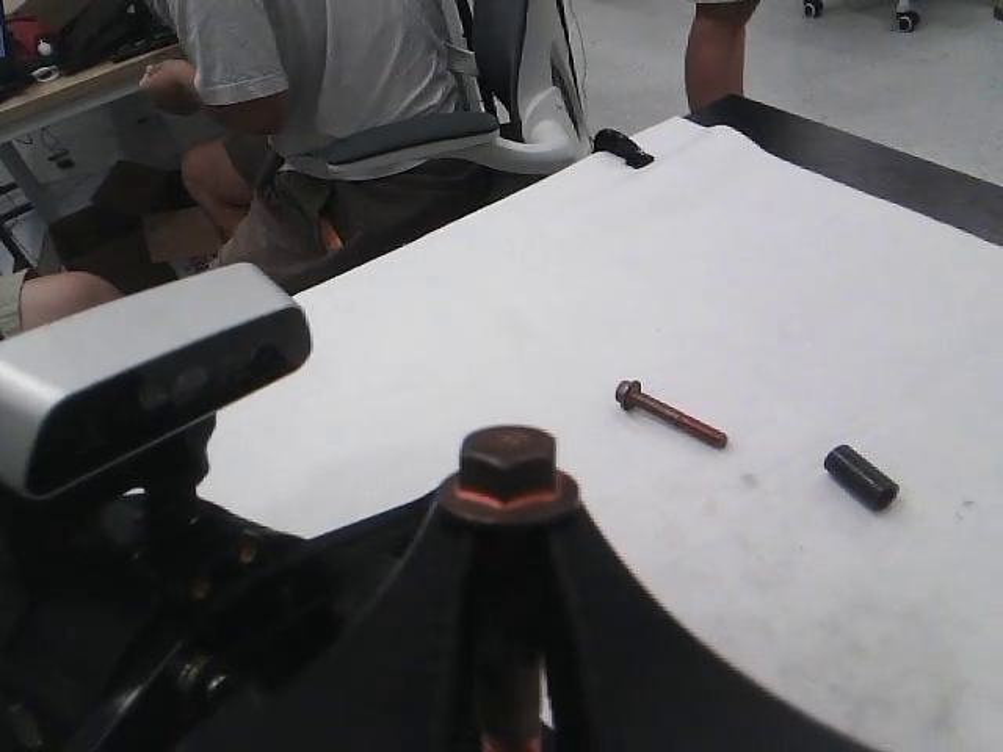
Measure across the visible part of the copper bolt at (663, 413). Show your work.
Actual size ≈ 7.3 cm
Edges: (618, 387), (720, 448)
Apparent size = √((720 − 618)² + (448 − 387)²) = 119 px
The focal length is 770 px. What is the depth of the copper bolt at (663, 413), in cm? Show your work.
Distance = focal length × actual size ÷ apparent size = 770 × 7.3 ÷ 119 = 47.2 cm
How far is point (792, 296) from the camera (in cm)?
53.7
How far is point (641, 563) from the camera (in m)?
0.403
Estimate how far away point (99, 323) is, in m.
0.158
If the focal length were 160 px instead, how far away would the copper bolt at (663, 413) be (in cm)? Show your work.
Distance = focal length × actual size ÷ apparent size = 160 × 7.3 ÷ 119 = 9.8 cm
